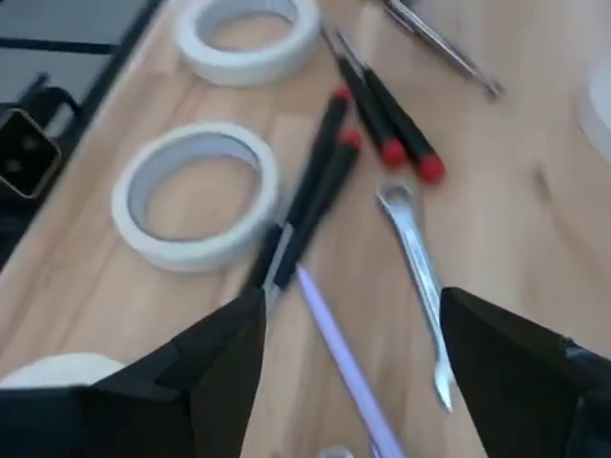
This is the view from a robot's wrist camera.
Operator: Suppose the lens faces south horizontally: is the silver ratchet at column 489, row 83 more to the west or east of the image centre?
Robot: west
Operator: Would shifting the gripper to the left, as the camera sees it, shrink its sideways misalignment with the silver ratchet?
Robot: no
